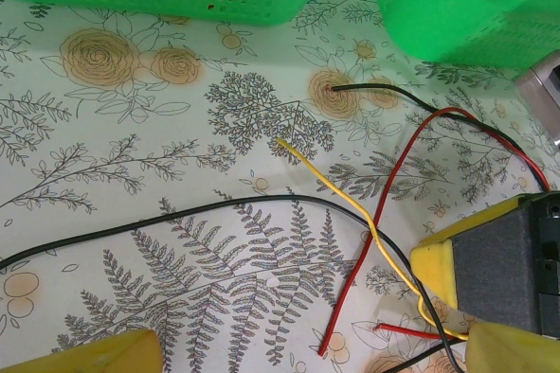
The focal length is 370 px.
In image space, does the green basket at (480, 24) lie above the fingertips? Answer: Yes.
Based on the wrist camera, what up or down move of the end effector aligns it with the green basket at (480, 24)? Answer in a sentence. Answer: Seen from the wrist camera, the green basket at (480, 24) sits off the gripper axis vertically, at 7.7 cm up.
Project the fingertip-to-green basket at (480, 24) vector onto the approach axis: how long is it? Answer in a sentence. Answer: Along the tool axis, the green basket at (480, 24) sits beyond the tool tip by 20.9 cm.
